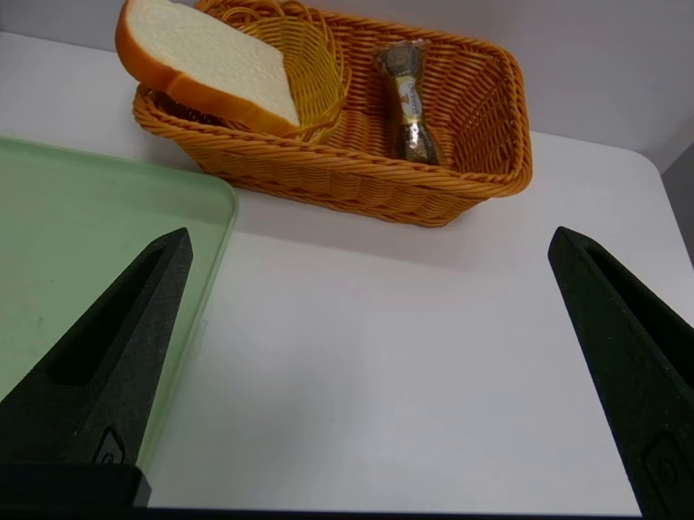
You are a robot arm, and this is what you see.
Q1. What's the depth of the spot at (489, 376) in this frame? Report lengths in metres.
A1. I'd say 0.340 metres.

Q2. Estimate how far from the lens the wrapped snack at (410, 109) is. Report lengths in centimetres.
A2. Looks like 40.6 centimetres.

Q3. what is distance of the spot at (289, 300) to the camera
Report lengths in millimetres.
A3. Maybe 353 millimetres.

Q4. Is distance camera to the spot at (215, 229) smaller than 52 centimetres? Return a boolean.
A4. true

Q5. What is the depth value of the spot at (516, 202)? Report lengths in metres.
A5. About 0.449 metres.

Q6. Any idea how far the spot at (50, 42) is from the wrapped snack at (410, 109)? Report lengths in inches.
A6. Somewhere around 15.9 inches.

